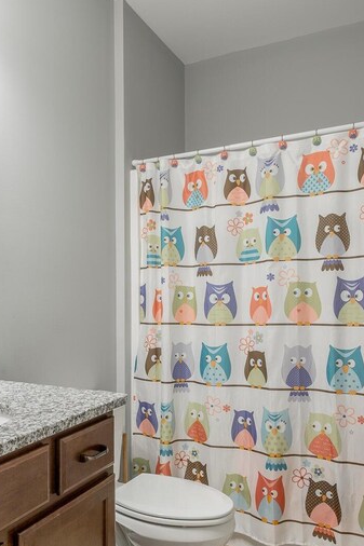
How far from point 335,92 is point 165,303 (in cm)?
155

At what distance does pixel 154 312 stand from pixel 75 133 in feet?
2.93

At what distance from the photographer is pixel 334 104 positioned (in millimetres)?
2856

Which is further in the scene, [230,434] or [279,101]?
[279,101]

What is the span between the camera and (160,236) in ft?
7.87

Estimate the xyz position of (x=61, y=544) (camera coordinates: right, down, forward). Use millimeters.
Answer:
(-286, 641, 1132)

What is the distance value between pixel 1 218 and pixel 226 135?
5.91 ft

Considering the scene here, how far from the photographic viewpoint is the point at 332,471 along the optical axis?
2.07m

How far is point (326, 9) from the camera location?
2.68 meters

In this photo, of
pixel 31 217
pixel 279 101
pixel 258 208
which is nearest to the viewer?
pixel 31 217

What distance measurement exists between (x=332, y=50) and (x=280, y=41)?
31 centimetres

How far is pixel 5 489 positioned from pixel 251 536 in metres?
1.58

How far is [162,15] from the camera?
2669 millimetres

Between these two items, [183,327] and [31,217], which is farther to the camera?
[183,327]

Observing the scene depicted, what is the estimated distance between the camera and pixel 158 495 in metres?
1.82

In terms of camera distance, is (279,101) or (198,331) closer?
(198,331)

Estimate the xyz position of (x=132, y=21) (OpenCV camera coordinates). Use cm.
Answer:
(-26, -130, 258)

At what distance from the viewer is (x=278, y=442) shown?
7.02ft

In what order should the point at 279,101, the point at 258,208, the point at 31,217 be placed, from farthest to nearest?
the point at 279,101 > the point at 258,208 > the point at 31,217

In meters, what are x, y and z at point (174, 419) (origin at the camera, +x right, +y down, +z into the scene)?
(-0.04, 0.70, 2.35)

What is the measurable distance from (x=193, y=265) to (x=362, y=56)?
153 centimetres

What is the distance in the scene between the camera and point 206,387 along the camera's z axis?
2.29 meters

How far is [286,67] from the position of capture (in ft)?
9.75
